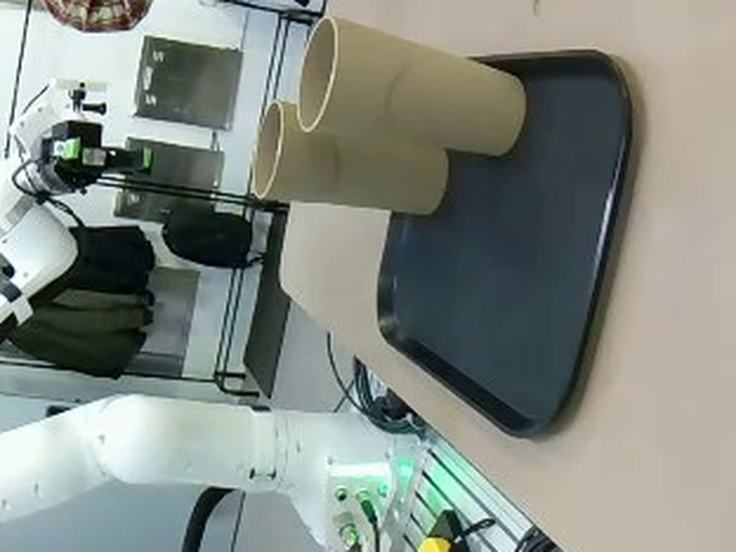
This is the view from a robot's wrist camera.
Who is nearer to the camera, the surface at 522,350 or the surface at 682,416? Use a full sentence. For the surface at 522,350 versus the surface at 682,416, closer to the camera is the surface at 682,416.
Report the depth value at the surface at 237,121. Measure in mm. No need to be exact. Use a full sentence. The distance from the camera to the surface at 237,121 is 4230 millimetres.
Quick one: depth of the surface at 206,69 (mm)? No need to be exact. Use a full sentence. In this image, the depth of the surface at 206,69 is roughly 4162 millimetres.
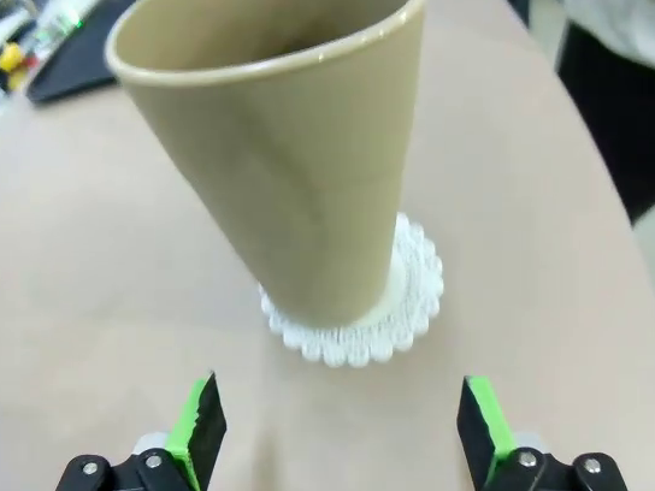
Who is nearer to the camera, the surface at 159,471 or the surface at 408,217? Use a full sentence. For the surface at 159,471 versus the surface at 408,217, closer to the camera is the surface at 159,471.
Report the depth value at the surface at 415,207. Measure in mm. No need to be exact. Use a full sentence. The distance from the camera to the surface at 415,207 is 245 millimetres.
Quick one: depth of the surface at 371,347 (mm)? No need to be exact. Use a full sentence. In this image, the depth of the surface at 371,347 is roughly 204 millimetres.
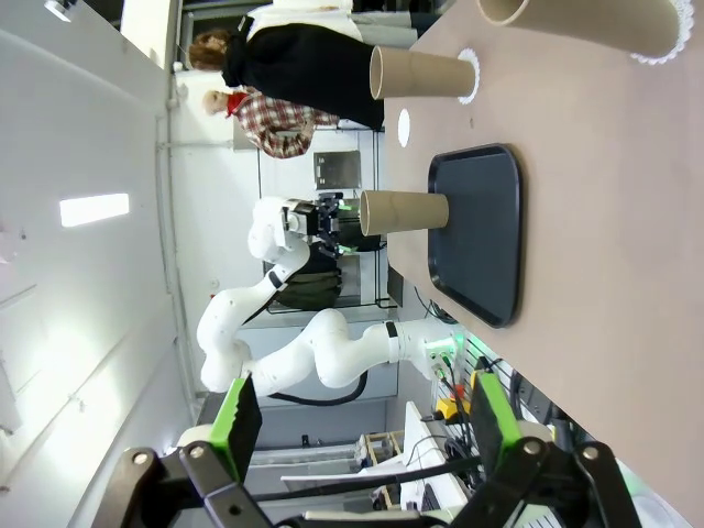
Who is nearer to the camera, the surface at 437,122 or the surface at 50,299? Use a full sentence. For the surface at 437,122 versus the surface at 50,299, closer to the camera is the surface at 437,122.
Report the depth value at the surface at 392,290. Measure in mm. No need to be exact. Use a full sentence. The distance from the camera to the surface at 392,290 is 4456 millimetres.
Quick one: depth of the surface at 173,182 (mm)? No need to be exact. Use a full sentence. In this image, the depth of the surface at 173,182 is roughly 4242 millimetres.
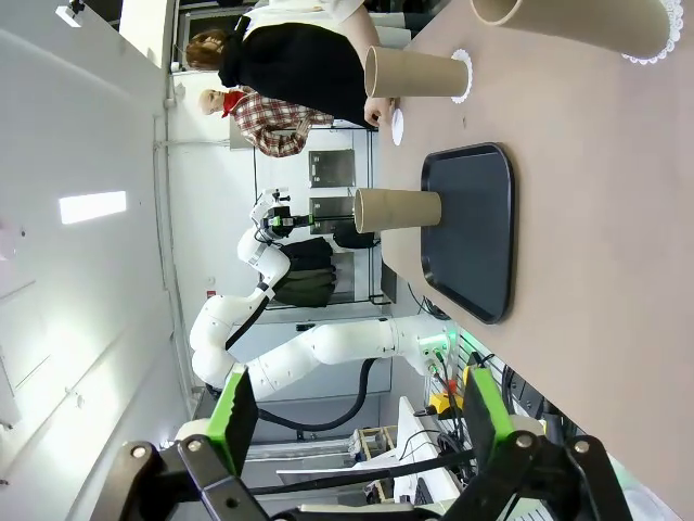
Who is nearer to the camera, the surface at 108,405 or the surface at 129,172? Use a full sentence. For the surface at 108,405 versus the surface at 129,172, closer to the camera is the surface at 108,405.
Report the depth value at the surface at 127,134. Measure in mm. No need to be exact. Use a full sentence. The distance from the camera to the surface at 127,134 is 3144 millimetres.
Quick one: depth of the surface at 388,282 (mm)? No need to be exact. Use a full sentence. In this image, the depth of the surface at 388,282 is roughly 4445 millimetres.
